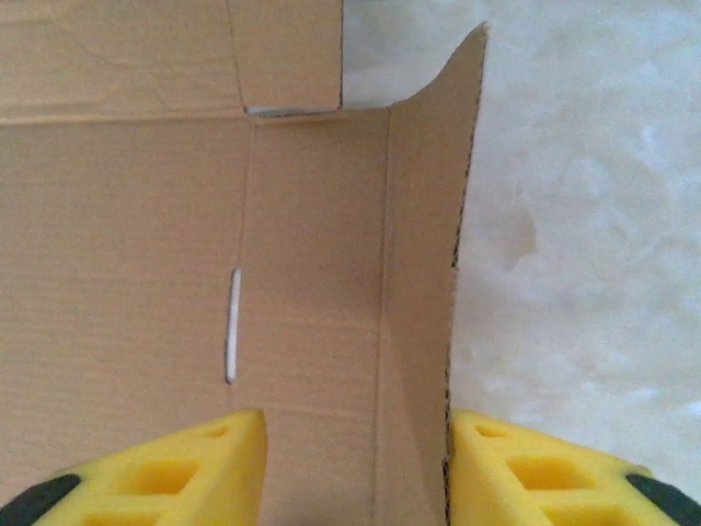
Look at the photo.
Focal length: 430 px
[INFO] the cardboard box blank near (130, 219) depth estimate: 16.0 centimetres.
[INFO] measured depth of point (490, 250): 13.6 centimetres.
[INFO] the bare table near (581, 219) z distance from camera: 13.2 centimetres.
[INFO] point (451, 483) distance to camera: 8.2 centimetres.
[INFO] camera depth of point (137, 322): 15.6 centimetres.
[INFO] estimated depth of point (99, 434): 15.5 centimetres.
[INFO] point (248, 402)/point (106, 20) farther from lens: Point (106, 20).
